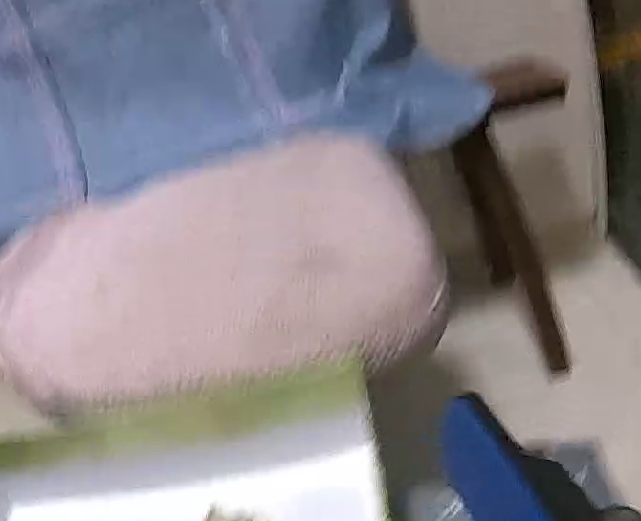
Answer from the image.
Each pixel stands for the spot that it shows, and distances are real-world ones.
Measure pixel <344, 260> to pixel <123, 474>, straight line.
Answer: approximately 20.3cm
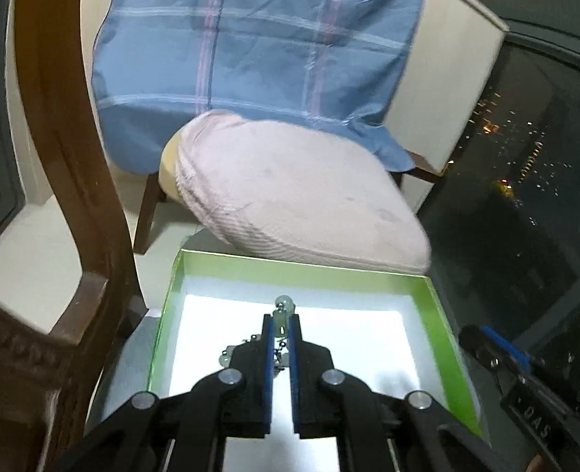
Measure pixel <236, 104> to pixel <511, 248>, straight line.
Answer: approximately 92.9cm
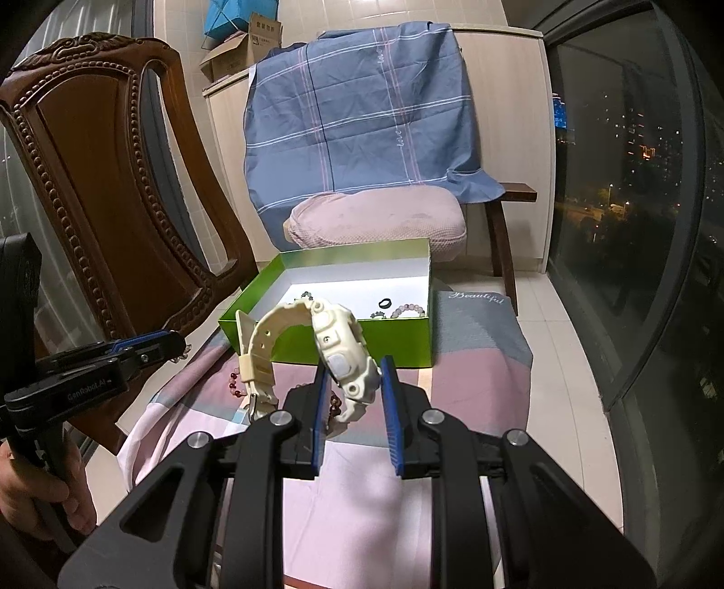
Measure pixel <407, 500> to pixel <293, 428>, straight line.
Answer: approximately 18.0cm
